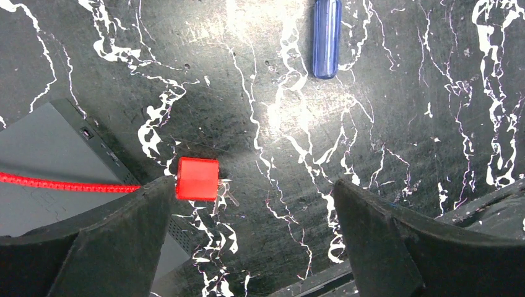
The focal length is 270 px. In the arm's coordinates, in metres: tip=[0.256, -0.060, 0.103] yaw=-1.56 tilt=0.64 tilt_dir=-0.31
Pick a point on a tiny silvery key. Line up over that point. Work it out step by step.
Tiny silvery key: pixel (226, 193)
Where the gripper would land: (231, 144)
Gap right in the image ≈ -0.006 m
Gap up in the image ≈ -0.046 m
Image right, in the arm's axes = (cos(yaw), sin(yaw)) = (cos(-1.56), sin(-1.56)) = (0.011, -1.000)
Image up, in the arm's axes = (-sin(yaw), cos(yaw)) = (1.000, 0.011)
Move = gap right × image right + gap up × image up = -0.006 × (0.011, -1.000) + (-0.046) × (1.000, 0.011) = (-0.046, 0.005) m
Goal = tip + move = (0.256, -0.060) + (-0.046, 0.005) = (0.210, -0.055) m
Length of the move = √((-0.046)² + 0.005²) = 0.046 m
Already lined up (within 0.02 m)? 0.046 ≥ 0.02, so no
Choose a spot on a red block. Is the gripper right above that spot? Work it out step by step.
Red block: pixel (197, 178)
Where the gripper would land: (231, 144)
Gap right in the image ≈ -0.031 m
Gap up in the image ≈ -0.020 m
Image right, in the arm's axes = (cos(yaw), sin(yaw)) = (cos(-1.56), sin(-1.56)) = (0.011, -1.000)
Image up, in the arm's axes = (-sin(yaw), cos(yaw)) = (1.000, 0.011)
Move = gap right × image right + gap up × image up = -0.031 × (0.011, -1.000) + (-0.020) × (1.000, 0.011) = (-0.020, 0.031) m
Goal = tip + move = (0.256, -0.060) + (-0.020, 0.031) = (0.236, -0.029) m
Length of the move = √((-0.020)² + 0.031²) = 0.037 m
Lined up (within 0.02 m)? 0.037 ≥ 0.02, so no
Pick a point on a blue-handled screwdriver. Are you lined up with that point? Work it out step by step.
Blue-handled screwdriver: pixel (326, 38)
Where the gripper would land: (231, 144)
Gap right in the image ≈ 0.075 m
Gap up in the image ≈ 0.086 m
Image right, in the arm's axes = (cos(yaw), sin(yaw)) = (cos(-1.56), sin(-1.56)) = (0.011, -1.000)
Image up, in the arm's axes = (-sin(yaw), cos(yaw)) = (1.000, 0.011)
Move = gap right × image right + gap up × image up = 0.075 × (0.011, -1.000) + 0.086 × (1.000, 0.011) = (0.087, -0.074) m
Goal = tip + move = (0.256, -0.060) + (0.087, -0.074) = (0.343, -0.134) m
Length of the move = √(0.087² + (-0.074)²) = 0.114 m
Lined up (within 0.02 m)? 0.114 ≥ 0.02, so no
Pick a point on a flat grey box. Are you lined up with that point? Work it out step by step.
Flat grey box: pixel (56, 161)
Where the gripper would land: (231, 144)
Gap right in the image ≈ -0.127 m
Gap up in the image ≈ 0.000 m
Image right, in the arm's axes = (cos(yaw), sin(yaw)) = (cos(-1.56), sin(-1.56)) = (0.011, -1.000)
Image up, in the arm's axes = (-sin(yaw), cos(yaw)) = (1.000, 0.011)
Move = gap right × image right + gap up × image up = -0.127 × (0.011, -1.000) + 0.000 × (1.000, 0.011) = (-0.001, 0.127) m
Goal = tip + move = (0.256, -0.060) + (-0.001, 0.127) = (0.255, 0.067) m
Length of the move = √((-0.001)² + 0.127²) = 0.127 m
Lined up (within 0.02 m)? 0.127 ≥ 0.02, so no
